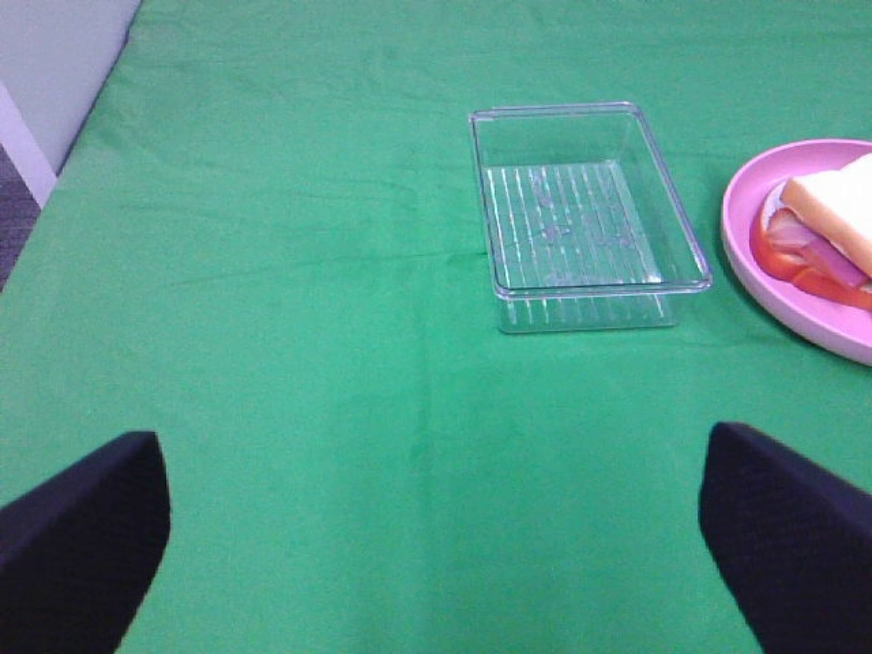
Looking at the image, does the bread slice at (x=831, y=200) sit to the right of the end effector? Yes.
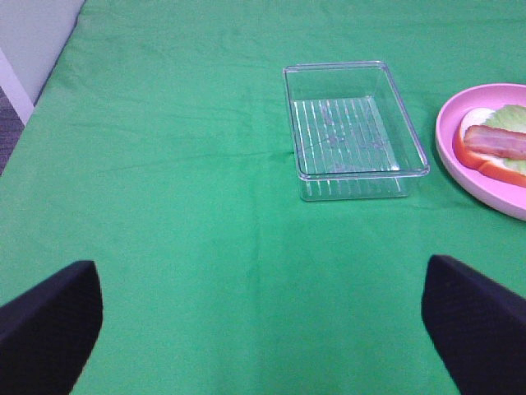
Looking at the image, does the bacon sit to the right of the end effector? Yes.
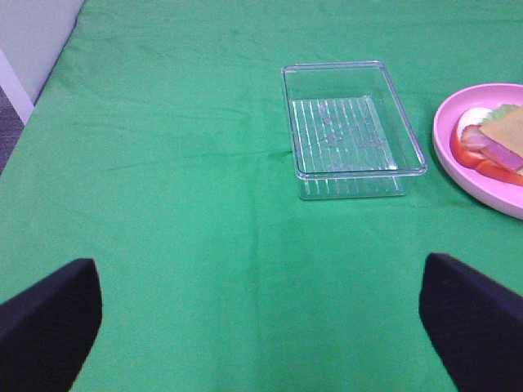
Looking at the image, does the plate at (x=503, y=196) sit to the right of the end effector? Yes.
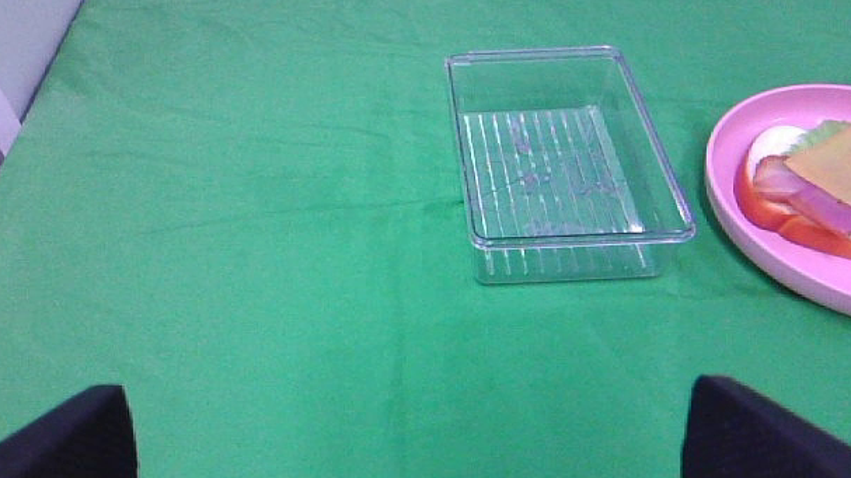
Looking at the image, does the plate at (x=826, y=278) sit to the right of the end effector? Yes.
